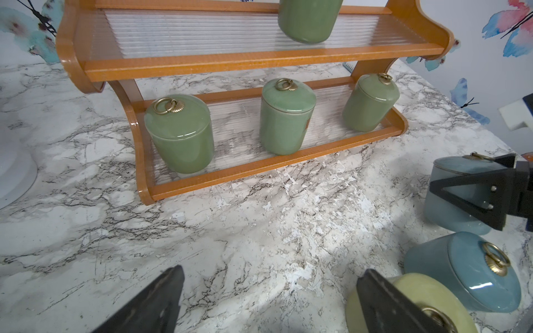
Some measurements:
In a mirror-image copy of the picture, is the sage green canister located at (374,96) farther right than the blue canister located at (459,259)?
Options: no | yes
yes
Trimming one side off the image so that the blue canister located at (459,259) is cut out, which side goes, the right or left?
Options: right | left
right
